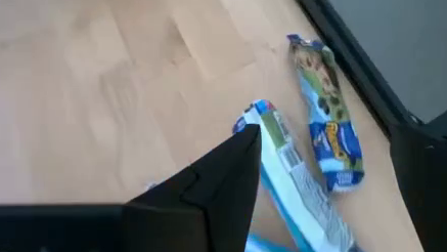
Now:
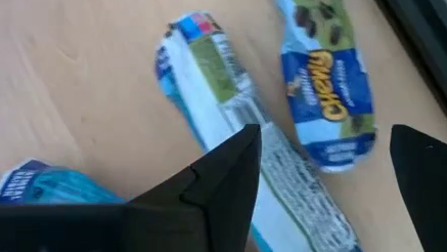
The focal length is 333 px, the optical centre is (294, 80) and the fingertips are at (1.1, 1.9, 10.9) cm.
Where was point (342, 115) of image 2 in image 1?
[344, 157]
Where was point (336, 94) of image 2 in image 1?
[340, 146]
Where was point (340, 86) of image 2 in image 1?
[342, 142]
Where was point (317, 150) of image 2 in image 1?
[331, 176]
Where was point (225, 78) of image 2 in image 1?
[280, 135]
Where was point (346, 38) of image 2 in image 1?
[345, 116]
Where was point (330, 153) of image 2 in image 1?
[339, 178]
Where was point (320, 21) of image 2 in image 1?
[331, 106]
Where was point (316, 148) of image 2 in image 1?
[331, 175]
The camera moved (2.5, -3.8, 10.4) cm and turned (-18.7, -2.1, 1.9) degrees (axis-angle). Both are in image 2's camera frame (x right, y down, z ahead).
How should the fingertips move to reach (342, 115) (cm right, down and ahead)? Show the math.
Match in image 1: (344, 157)
Lens distortion: small
Without the rotation = (344, 157) rotated by (18.7, 2.1, -1.9) degrees = (356, 45)
Parallax in y = 45 - 115 = -70 px
Pixels from centre = 45 - 80 = -35 px
Depth = (focal length · move down - pixels from centre · move ahead) / parallax = (333 · (-3.8) - (-35) · 10.4) / (-70) = (-1265.4 - (-364)) / (-70) = -901.4 / (-70) = 12.9 cm
Right of the camera = (x - centre x) · depth / focal length = (342 - 294) · 12.9 / 333 = 1.9 cm
Down from the camera = (y - centre y) · depth / focal length = (115 - 80) · 12.9 / 333 = 1.4 cm
Offset = (right, down, depth) - fingertips = (1.9, 1.4, 12.9) - (1.1, 1.9, 10.9) = (0.8, -0.5, 2.0) cm
Between the fingers? no
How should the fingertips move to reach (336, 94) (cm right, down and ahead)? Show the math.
Match in image 1: (340, 146)
Lens distortion: small
Without the rotation = (340, 146) rotated by (18.7, 2.1, -1.9) degrees = (352, 35)
Parallax in y = 35 - 94 = -59 px
Pixels from centre = 35 - 80 = -45 px
Depth = (focal length · move down - pixels from centre · move ahead) / parallax = (333 · (-3.8) - (-45) · 10.4) / (-59) = (-1265.4 - (-468)) / (-59) = -797.4 / (-59) = 13.5 cm
Right of the camera = (x - centre x) · depth / focal length = (336 - 294) · 13.5 / 333 = 1.7 cm
Down from the camera = (y - centre y) · depth / focal length = (94 - 80) · 13.5 / 333 = 0.6 cm
Offset = (right, down, depth) - fingertips = (1.7, 0.6, 13.5) - (1.1, 1.9, 10.9) = (0.6, -1.3, 2.6) cm
Between the fingers? no
